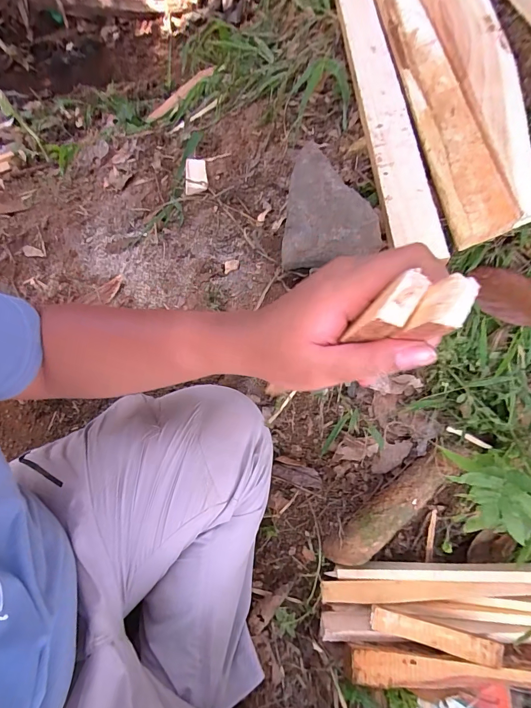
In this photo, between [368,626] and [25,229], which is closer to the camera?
[368,626]

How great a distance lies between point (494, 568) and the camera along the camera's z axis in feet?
1.67

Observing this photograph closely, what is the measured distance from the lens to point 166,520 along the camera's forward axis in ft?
1.26

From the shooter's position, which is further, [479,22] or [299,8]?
[299,8]

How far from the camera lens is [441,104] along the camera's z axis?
573mm

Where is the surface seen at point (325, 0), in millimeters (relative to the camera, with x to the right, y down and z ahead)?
(95, -622, 792)

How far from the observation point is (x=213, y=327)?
0.975 feet

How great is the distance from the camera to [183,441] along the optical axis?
410 mm

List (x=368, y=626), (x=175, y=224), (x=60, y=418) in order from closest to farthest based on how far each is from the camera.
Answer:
(x=368, y=626) < (x=60, y=418) < (x=175, y=224)

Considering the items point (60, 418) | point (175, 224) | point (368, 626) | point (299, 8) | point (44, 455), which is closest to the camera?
point (44, 455)

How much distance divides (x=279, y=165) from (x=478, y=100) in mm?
264

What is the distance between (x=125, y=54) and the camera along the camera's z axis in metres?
2.12

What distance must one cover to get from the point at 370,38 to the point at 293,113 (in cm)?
14.6

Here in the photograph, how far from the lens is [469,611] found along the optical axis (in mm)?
504

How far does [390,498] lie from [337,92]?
0.63 meters

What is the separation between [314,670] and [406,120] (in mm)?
812

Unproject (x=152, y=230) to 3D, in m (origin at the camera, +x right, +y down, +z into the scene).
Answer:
(-0.199, -0.204, 0.647)

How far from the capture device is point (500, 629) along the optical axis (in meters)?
0.50

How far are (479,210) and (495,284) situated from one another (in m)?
0.09

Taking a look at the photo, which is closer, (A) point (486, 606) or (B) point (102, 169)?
(A) point (486, 606)

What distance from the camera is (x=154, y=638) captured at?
41.9 centimetres

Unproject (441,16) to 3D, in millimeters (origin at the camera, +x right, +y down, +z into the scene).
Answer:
(239, -466, 641)

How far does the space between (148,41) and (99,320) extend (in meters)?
2.57
